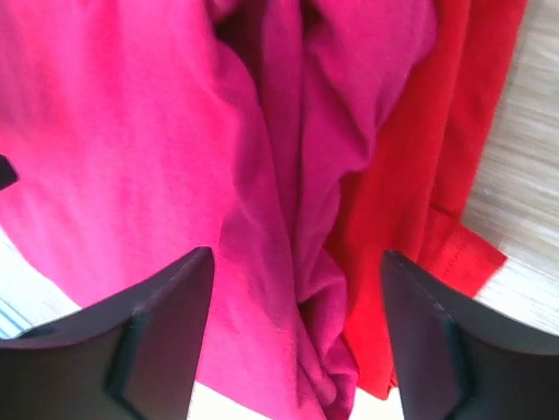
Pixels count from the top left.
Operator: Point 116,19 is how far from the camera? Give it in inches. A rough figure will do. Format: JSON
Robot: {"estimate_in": 6}
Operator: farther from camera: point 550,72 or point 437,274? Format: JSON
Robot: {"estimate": "point 437,274"}
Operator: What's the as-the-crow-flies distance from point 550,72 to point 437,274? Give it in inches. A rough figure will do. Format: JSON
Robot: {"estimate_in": 3}
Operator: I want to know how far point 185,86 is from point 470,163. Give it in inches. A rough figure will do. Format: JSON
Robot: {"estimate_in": 4}
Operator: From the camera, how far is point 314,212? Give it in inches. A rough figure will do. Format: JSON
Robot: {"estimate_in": 5}
